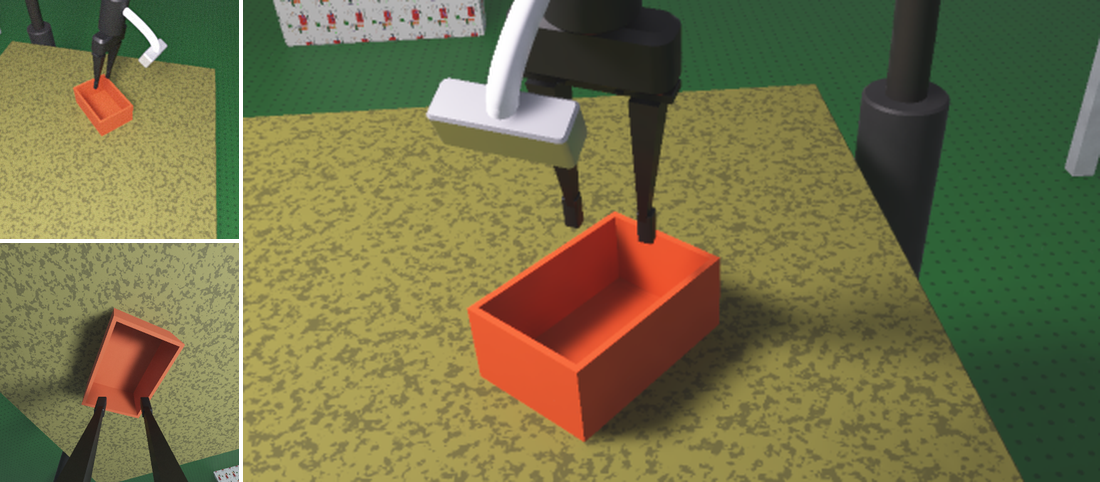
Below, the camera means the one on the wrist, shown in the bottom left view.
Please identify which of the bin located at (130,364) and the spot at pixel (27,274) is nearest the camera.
The spot at pixel (27,274) is closer to the camera.
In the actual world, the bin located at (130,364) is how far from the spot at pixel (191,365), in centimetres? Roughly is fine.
They're about 12 cm apart.
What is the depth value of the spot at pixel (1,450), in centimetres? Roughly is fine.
Roughly 145 cm from the viewpoint.
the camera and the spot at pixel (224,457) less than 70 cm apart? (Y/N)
N
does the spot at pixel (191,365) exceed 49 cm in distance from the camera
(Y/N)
N
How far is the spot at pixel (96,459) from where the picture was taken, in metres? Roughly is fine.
0.41 m, roughly.
